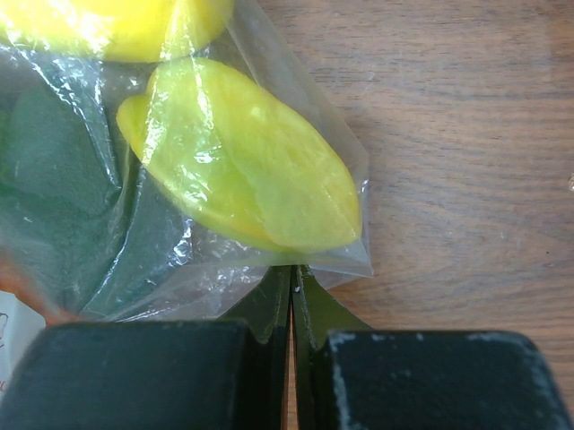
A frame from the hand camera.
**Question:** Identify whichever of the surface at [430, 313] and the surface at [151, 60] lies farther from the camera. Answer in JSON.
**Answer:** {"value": "surface at [430, 313]"}

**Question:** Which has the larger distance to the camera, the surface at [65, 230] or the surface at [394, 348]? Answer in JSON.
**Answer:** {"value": "surface at [65, 230]"}

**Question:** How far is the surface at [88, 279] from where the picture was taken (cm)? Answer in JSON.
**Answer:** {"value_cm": 17.6}

